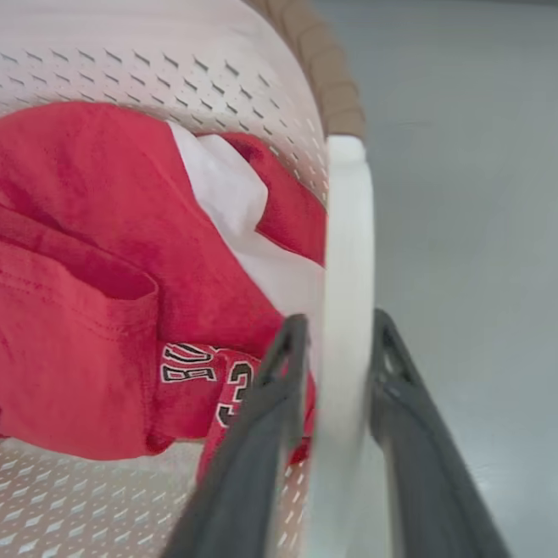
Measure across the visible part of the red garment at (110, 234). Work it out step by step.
Physical span ≈ 14.5 cm
Edge pixels: (84, 456), (126, 109)
Apparent span = √((126 − 84)² + (456 − 109)²) = 350 px
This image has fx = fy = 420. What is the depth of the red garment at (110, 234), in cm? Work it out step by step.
Depth = focal length × physical span ÷ apparent span = 420 × 14.5 ÷ 350 = 17.4 cm
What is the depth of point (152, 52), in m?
0.141
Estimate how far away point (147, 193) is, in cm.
16.9
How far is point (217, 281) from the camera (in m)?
0.172
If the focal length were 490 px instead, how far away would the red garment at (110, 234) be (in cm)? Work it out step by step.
Depth = focal length × physical span ÷ apparent span = 490 × 14.5 ÷ 350 = 20.3 cm
